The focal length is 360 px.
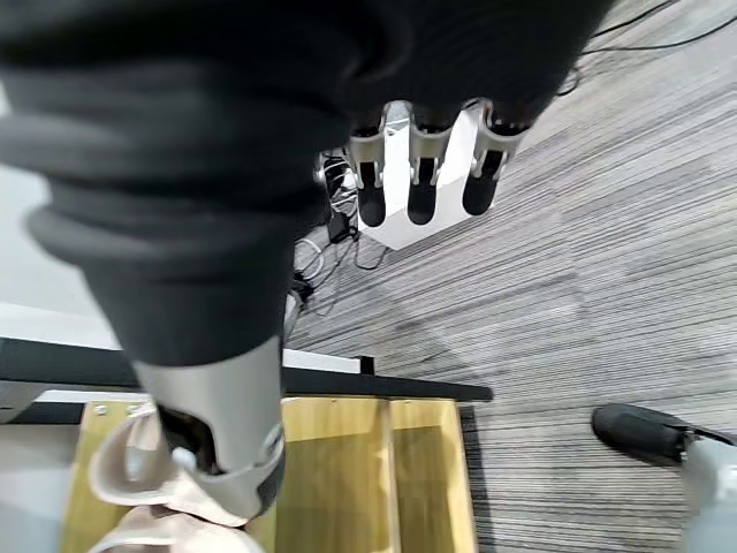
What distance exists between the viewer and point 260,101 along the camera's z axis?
4.0 cm

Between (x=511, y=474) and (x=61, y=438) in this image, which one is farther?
(x=511, y=474)

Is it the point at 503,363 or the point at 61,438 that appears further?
the point at 503,363

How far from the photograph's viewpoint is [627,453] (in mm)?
476

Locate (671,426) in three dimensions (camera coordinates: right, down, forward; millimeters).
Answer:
(392, 160, 436)

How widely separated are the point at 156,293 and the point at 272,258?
14 mm

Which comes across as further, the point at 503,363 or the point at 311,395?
the point at 503,363

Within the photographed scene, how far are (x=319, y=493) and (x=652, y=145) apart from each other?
0.703m

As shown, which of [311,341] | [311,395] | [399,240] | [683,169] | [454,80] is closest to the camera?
[454,80]

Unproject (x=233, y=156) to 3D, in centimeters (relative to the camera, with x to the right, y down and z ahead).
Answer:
(-1.3, -1.5, 3.9)

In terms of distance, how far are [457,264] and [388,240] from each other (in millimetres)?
160

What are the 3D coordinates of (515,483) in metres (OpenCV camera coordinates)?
(0.251, 0.288, 0.552)

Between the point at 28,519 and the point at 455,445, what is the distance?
0.499 metres

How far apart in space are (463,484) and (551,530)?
13.8 centimetres

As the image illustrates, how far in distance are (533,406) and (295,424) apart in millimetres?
367

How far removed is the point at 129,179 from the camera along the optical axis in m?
0.037

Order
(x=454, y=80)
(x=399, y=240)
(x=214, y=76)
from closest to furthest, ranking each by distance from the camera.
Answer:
(x=214, y=76), (x=454, y=80), (x=399, y=240)

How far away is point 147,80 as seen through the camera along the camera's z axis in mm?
35

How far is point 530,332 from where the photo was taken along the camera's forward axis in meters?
0.592

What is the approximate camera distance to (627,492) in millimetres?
466

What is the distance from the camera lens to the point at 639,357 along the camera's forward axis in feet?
1.616

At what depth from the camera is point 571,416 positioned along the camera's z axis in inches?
20.75

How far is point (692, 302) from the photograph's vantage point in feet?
1.544
